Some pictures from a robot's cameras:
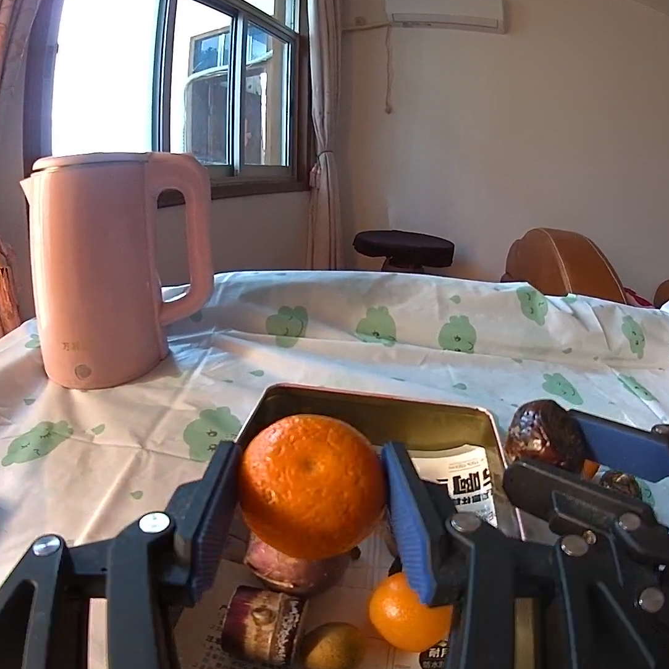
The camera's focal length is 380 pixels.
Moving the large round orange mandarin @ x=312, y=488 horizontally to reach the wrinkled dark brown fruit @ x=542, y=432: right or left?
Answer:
right
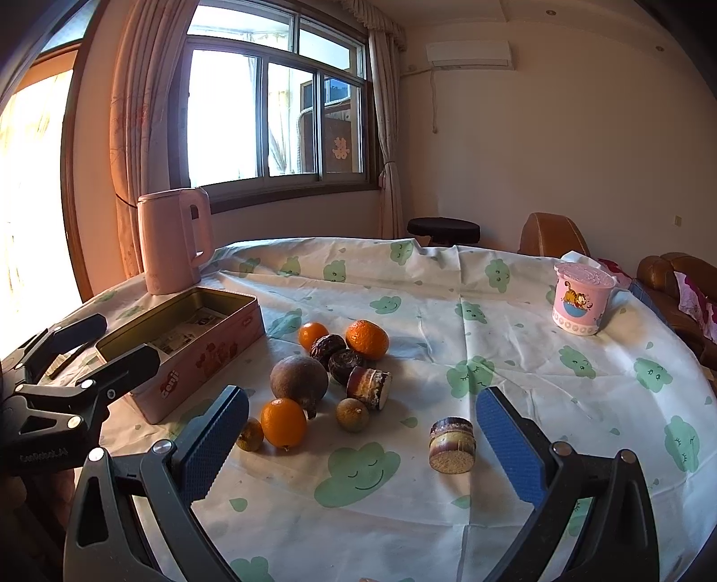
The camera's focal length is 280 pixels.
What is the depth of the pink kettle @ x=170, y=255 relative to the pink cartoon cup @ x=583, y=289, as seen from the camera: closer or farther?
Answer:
farther
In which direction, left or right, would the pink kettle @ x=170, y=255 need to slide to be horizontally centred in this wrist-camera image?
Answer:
right
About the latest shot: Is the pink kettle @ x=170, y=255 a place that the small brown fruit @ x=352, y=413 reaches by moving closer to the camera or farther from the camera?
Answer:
farther
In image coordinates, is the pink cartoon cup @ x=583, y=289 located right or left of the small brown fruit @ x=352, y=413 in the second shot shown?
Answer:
right
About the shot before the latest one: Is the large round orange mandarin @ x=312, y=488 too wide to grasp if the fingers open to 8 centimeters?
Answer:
no
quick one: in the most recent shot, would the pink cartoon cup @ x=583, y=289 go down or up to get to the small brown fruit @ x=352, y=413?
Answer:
down
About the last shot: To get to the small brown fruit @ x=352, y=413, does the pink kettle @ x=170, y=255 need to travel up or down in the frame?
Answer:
down
